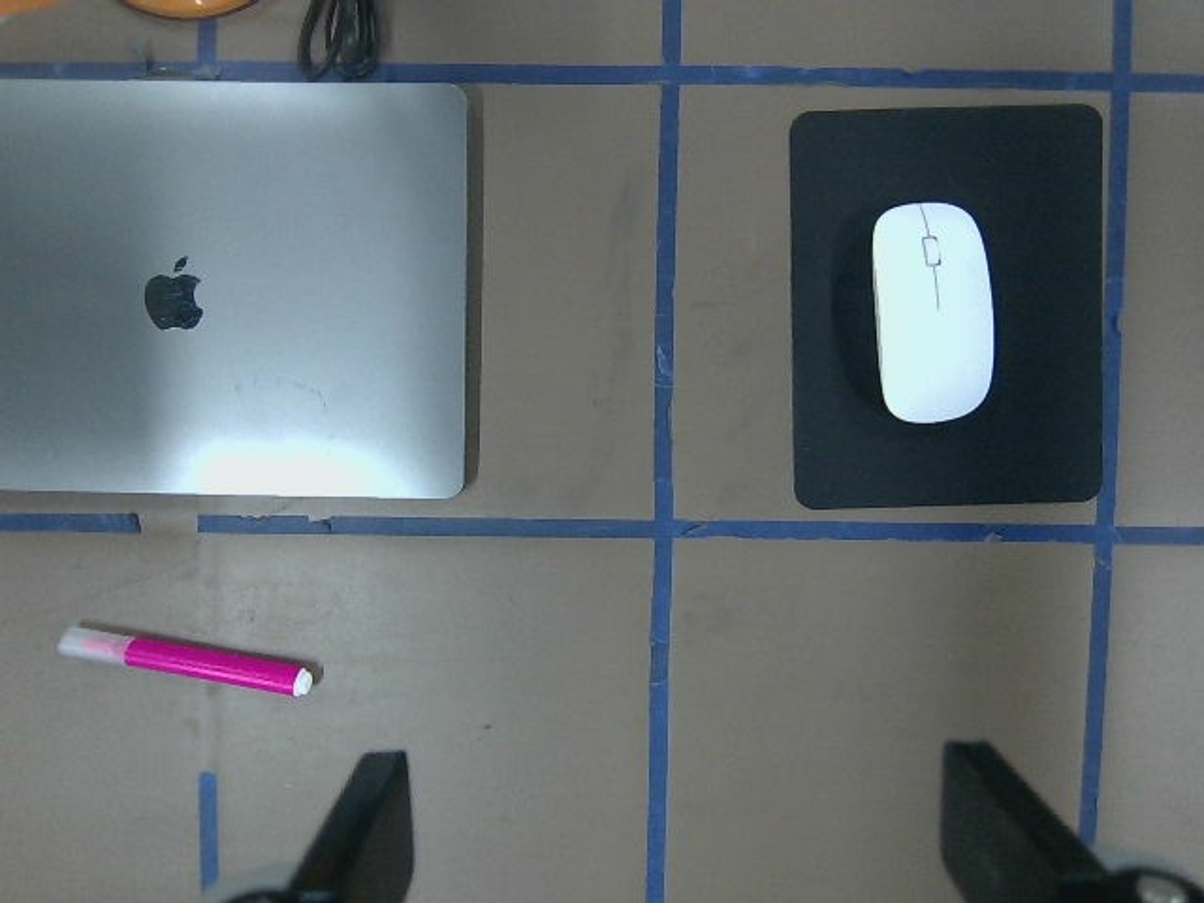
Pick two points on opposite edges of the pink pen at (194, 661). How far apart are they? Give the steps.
Real span ~ 13.9 cm
Opposite edges: (61, 638), (311, 682)
Span in pixels = sqrt((311 - 61)**2 + (682 - 638)**2) = 254 px
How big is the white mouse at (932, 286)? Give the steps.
Real span ~ 11.3 cm
Opposite edges: (928, 202), (940, 421)
Span in pixels = sqrt((940 - 928)**2 + (421 - 202)**2) = 219 px
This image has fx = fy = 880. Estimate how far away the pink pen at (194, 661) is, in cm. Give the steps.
Distance from the camera = focal length * real span / span in pixels = 880 * 13.9 / 254 = 48.2 cm
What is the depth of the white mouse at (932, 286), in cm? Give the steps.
Distance from the camera = focal length * real span / span in pixels = 880 * 11.3 / 219 = 45.4 cm
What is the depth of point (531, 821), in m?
0.483
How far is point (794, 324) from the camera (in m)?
0.466
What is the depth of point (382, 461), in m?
0.463
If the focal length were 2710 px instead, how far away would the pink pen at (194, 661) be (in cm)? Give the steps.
Distance from the camera = focal length * real span / span in pixels = 2710 * 13.9 / 254 = 148.3 cm
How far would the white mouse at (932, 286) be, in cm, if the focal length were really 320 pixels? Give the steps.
Distance from the camera = focal length * real span / span in pixels = 320 * 11.3 / 219 = 16.5 cm
